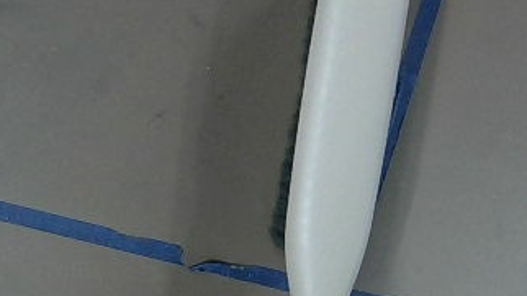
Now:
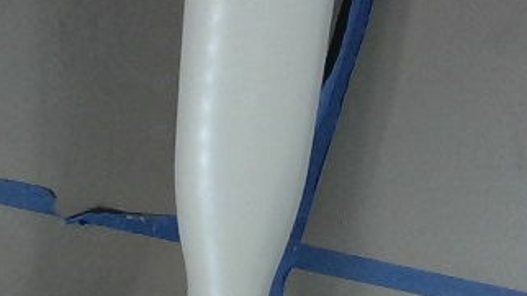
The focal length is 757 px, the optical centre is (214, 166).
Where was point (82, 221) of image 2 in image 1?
[201, 269]
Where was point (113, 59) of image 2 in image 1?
[230, 158]
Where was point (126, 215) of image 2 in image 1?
[231, 265]
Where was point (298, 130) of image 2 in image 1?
[365, 203]
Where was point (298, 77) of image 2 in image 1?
[366, 170]
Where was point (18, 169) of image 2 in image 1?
[159, 231]
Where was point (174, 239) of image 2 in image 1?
[263, 283]
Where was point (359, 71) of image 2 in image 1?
[392, 169]
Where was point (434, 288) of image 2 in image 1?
out of view
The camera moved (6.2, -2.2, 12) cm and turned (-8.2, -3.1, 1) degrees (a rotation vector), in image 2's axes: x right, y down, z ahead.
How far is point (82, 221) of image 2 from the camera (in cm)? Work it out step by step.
Match in image 1: (201, 269)
Lens distortion: small
With the camera's turn undone = (201, 269) rotated by (8.2, 3.1, -1) degrees = (243, 160)
Shift in x = 243 - 82 = 161 px
Pixels from centre = 243 - 214 = 29 px
Depth = (focal length * move right - pixels from centre * move ahead) / shift = (757 * 6.2 - 29 * 12) / 161 = (4693.4 - 348) / 161 = 4345.4 / 161 = 27.0 cm
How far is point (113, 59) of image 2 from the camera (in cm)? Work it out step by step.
Match in image 1: (230, 158)
Lens distortion: small
With the camera's turn undone = (230, 158) rotated by (8.2, 3.1, -1) degrees = (270, 48)
Shift in x = 270 - 113 = 157 px
Pixels from centre = 270 - 214 = 56 px
Depth = (focal length * move right - pixels from centre * move ahead) / shift = (757 * 6.2 - 56 * 12) / 157 = (4693.4 - 672) / 157 = 4021.4 / 157 = 25.6 cm
